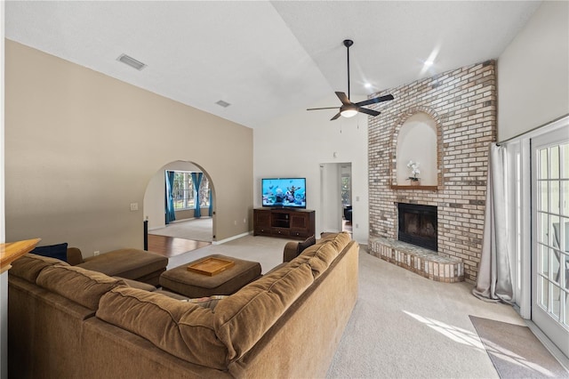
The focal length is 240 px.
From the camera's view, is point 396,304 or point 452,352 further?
point 396,304

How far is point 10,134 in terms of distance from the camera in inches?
113

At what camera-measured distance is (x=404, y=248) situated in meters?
4.27

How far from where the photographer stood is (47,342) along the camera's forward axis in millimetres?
1425

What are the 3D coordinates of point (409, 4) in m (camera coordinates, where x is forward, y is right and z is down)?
(2.64, 1.35, -1.99)

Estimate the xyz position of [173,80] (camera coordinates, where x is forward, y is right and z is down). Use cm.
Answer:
(426, -193, -190)

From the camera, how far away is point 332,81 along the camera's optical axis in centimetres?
505

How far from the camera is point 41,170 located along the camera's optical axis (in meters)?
3.12

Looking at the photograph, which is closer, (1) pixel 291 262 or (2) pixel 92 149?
(1) pixel 291 262

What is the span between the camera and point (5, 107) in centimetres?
285

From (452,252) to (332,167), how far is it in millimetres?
4008

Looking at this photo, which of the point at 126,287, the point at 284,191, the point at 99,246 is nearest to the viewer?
the point at 126,287

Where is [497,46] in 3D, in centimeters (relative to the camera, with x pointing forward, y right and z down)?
(304, 264, -177)

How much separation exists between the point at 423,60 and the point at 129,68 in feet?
14.7

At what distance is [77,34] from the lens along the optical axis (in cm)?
297

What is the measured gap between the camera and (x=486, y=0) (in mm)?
2428

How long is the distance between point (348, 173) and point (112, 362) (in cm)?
947

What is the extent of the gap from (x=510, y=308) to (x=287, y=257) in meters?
2.61

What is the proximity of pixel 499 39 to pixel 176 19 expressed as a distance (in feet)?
12.8

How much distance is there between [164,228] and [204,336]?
27.3ft

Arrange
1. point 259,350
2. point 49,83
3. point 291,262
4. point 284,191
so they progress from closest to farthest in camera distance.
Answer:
1. point 259,350
2. point 291,262
3. point 49,83
4. point 284,191

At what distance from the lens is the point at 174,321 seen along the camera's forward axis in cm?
104

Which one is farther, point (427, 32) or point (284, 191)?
point (284, 191)
